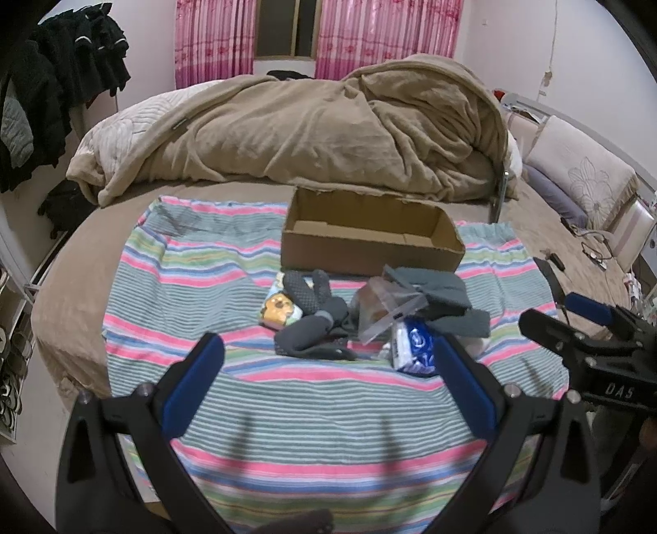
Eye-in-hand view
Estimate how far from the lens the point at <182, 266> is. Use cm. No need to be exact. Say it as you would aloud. thirty-four centimetres
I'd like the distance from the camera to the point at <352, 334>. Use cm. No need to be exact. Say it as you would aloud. twenty-eight centimetres
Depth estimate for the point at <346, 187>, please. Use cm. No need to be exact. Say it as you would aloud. fifty-eight centimetres
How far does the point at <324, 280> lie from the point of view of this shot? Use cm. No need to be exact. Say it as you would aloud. thirty-one centimetres
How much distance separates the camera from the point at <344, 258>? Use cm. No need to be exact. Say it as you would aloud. thirty-three centimetres
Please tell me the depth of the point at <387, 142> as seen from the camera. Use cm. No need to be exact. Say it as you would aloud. fifty-four centimetres
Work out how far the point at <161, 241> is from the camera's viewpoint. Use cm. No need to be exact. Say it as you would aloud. thirty-five centimetres
